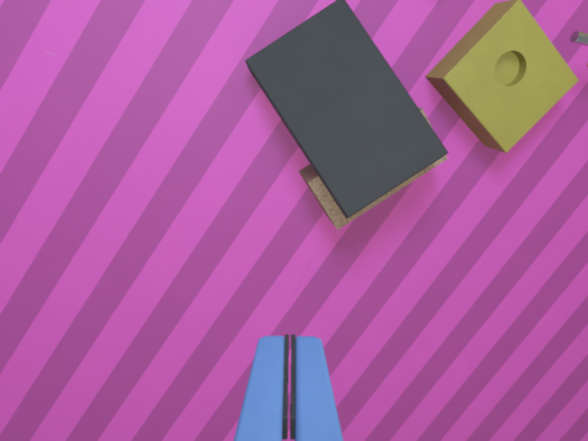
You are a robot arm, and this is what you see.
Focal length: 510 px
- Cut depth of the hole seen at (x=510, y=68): 0.7 cm
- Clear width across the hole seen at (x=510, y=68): 1.9 cm
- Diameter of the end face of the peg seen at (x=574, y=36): 0.6 cm
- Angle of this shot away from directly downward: 20 degrees
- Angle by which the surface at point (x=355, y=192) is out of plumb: 66 degrees
